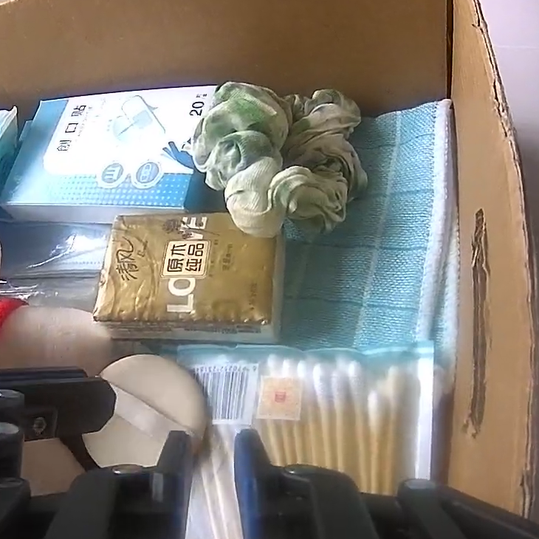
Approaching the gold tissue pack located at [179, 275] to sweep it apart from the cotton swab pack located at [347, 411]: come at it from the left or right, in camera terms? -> right
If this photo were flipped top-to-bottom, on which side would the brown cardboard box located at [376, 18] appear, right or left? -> right
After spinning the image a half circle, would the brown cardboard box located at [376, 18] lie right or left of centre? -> left
